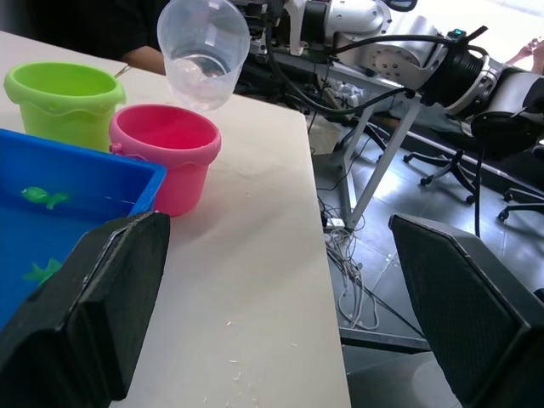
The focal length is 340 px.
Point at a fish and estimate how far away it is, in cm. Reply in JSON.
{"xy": [35, 195], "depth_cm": 30.4}
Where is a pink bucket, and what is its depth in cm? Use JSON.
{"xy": [167, 135], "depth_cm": 38.0}
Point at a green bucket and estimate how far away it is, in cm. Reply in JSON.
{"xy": [66, 101], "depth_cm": 32.3}
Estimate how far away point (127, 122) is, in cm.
34.1
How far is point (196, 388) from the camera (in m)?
0.227
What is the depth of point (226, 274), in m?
0.318
